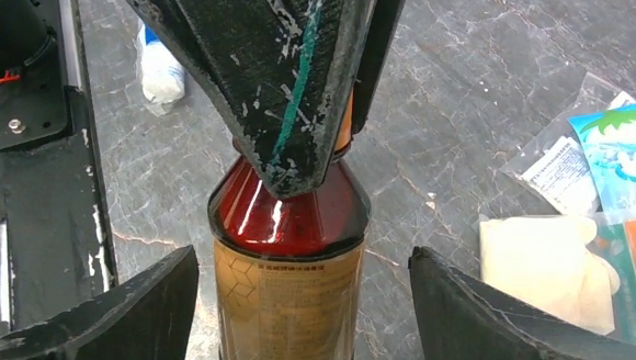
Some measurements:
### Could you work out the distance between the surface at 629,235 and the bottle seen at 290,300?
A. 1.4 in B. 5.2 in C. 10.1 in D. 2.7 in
C

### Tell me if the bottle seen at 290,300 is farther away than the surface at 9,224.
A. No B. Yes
A

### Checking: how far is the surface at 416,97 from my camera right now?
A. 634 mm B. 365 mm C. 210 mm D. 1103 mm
B

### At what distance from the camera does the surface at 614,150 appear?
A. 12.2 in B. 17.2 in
A

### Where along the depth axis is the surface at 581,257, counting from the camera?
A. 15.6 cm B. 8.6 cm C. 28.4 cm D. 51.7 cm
C

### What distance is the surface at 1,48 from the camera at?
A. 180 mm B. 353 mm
B

